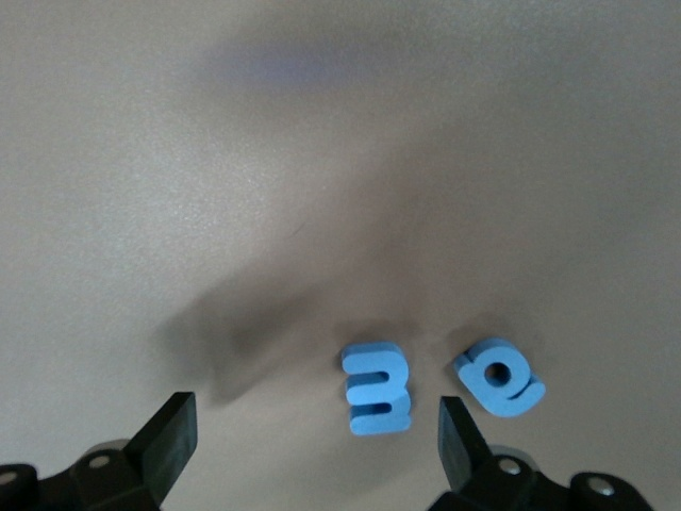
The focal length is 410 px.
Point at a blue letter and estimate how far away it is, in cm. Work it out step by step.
Position in the image: (377, 367)
Endpoints: (346, 391), (405, 384)
Size in the image = √((405 − 346)² + (391 − 384)²) = 59 px
Actual size ≈ 2.3 cm
Depth = focal length × actual size ÷ size in the image = 410 × 2.3 ÷ 59 = 16.0 cm
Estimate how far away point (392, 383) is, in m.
0.156
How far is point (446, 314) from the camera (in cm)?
15.6
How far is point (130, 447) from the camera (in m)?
0.117
